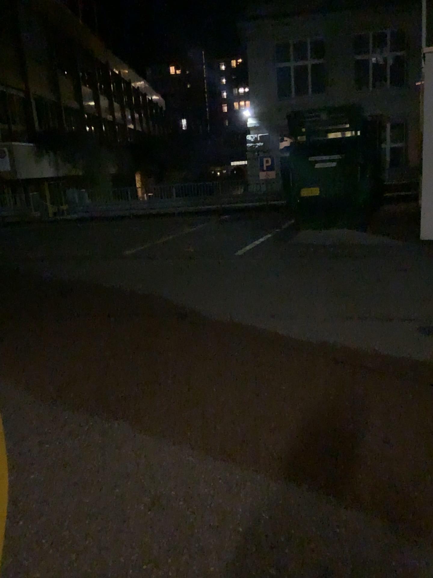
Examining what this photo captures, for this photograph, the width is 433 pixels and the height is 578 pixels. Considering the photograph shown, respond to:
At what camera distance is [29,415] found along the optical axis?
321 cm

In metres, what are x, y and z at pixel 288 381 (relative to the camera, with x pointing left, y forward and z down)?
(-0.54, 3.55, 0.73)

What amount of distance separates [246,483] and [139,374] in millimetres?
1622

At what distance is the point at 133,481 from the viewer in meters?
2.45

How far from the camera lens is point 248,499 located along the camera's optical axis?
226 cm

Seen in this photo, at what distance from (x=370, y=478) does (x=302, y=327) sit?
248 centimetres

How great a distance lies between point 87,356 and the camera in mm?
4254

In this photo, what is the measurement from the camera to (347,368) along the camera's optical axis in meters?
3.74

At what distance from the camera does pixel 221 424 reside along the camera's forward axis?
2963mm

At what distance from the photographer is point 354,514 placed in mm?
2100

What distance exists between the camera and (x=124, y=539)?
2037 mm

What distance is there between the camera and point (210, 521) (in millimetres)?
2119

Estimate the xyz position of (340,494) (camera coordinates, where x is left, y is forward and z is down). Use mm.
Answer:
(-582, 2240, 985)

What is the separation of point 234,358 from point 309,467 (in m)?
1.64

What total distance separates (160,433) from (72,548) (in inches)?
37.5

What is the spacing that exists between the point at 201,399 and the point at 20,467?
1202mm

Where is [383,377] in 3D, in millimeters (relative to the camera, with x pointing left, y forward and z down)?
(-1228, 3521, 690)
